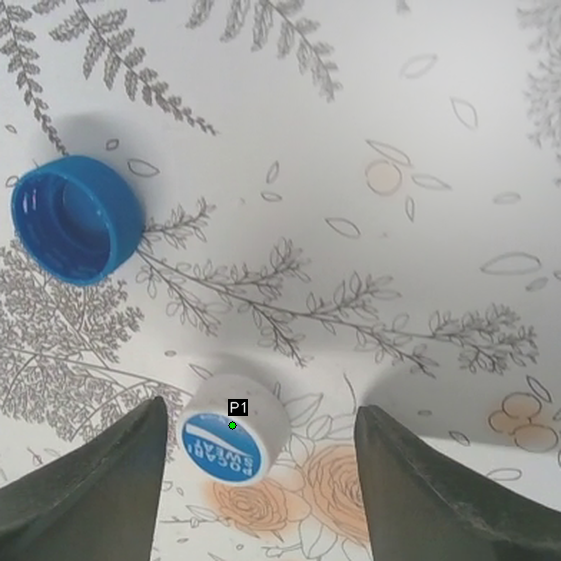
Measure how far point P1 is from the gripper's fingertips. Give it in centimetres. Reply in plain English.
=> From the fingertips, the distance to point P1 comes to 0.9 centimeters.
